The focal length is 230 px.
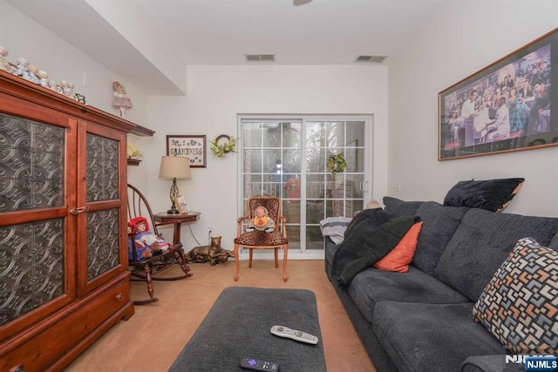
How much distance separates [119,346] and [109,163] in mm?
1290

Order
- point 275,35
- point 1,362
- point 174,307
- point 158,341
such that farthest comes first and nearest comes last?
point 275,35, point 174,307, point 158,341, point 1,362

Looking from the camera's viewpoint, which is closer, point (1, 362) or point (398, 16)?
point (1, 362)

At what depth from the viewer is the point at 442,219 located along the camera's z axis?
5.49 feet

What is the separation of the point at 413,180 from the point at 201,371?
273 centimetres

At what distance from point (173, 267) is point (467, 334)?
306cm

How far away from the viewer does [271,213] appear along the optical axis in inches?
122

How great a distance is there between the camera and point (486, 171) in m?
1.75

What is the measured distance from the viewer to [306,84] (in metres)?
3.31

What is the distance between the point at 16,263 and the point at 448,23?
3.52m

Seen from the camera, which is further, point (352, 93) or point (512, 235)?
point (352, 93)

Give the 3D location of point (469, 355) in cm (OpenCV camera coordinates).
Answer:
(70, 62, 86)

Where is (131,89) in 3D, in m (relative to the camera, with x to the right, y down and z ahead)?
(-1.87, -1.23, 2.96)

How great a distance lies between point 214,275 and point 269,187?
1409mm

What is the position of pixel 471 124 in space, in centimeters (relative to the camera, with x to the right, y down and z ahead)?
(154, -50, 188)

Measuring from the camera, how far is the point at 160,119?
3334mm

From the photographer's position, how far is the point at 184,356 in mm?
878

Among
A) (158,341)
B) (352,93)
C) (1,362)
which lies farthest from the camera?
(352,93)

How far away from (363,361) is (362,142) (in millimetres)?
2743

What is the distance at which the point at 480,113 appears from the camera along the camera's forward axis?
1778mm

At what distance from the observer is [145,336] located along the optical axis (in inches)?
66.6

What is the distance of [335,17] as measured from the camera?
233 cm

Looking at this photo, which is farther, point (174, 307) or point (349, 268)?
point (174, 307)
